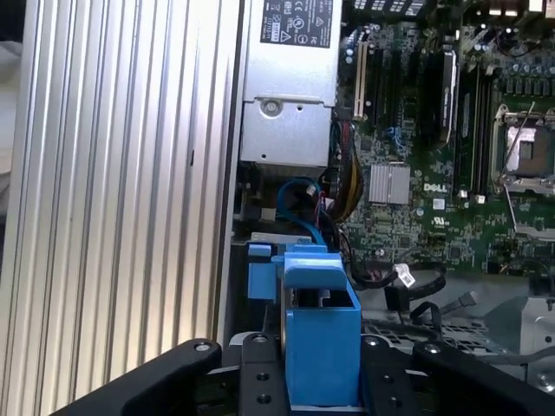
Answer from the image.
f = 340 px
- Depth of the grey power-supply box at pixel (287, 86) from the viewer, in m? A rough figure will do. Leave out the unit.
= 0.24
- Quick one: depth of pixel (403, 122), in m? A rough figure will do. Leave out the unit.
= 0.38
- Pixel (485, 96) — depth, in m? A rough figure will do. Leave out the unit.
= 0.38
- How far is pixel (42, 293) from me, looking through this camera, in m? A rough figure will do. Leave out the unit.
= 0.41
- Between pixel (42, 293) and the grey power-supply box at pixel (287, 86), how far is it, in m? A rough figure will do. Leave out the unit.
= 0.39
